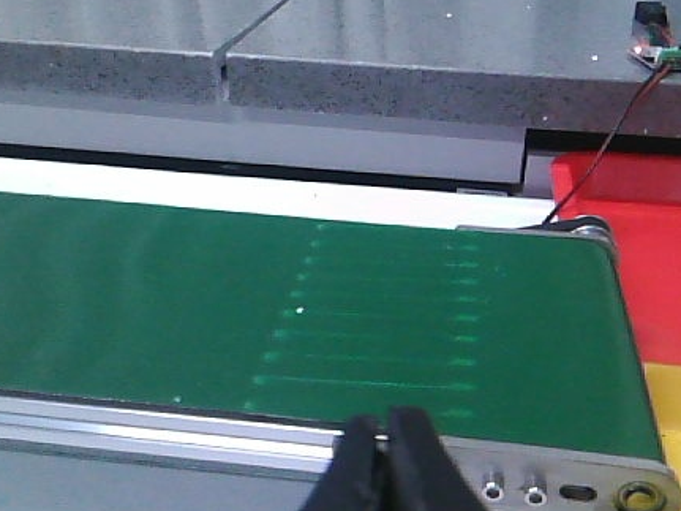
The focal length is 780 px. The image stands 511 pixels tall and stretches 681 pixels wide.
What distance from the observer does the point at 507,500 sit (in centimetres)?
25.6

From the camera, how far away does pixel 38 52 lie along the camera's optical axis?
1.910 feet

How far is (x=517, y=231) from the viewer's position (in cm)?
38.2

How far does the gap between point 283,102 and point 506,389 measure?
0.347 meters

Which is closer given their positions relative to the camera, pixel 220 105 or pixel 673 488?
pixel 673 488

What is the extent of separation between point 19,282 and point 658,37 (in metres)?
0.467

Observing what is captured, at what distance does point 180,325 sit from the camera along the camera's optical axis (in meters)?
0.317

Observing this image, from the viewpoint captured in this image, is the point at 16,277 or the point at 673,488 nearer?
the point at 673,488

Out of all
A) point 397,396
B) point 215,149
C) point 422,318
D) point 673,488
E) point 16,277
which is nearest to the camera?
point 673,488

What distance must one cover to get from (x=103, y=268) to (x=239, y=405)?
0.383ft

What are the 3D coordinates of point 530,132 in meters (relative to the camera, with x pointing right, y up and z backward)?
(0.138, 0.090, -0.562)

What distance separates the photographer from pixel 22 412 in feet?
0.929

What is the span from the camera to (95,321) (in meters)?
0.320

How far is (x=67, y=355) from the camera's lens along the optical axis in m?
0.300

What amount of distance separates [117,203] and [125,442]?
0.164 meters

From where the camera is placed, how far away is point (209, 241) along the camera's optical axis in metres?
0.376

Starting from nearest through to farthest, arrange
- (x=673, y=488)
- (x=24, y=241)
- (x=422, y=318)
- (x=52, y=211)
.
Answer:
(x=673, y=488)
(x=422, y=318)
(x=24, y=241)
(x=52, y=211)

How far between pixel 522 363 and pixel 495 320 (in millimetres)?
29

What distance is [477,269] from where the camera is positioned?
0.352 metres

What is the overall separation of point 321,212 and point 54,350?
0.924 ft

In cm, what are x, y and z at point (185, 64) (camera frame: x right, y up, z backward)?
(-11.1, 13.7, -56.8)

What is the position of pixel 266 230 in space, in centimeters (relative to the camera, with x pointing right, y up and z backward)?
(-3.6, 1.2, -38.5)

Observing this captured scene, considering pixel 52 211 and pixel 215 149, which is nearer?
pixel 52 211
